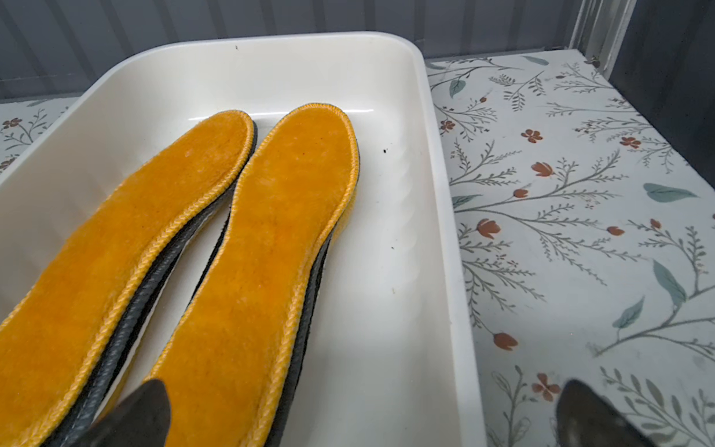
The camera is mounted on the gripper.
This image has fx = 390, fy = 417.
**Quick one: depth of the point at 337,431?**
I'd say 195 millimetres.

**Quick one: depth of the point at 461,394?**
I'd say 128 millimetres.

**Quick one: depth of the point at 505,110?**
I'd say 343 millimetres.

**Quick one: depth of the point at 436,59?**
I'd say 412 millimetres.

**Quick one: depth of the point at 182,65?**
I'd say 323 millimetres.

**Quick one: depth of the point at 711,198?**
I'd say 263 millimetres.

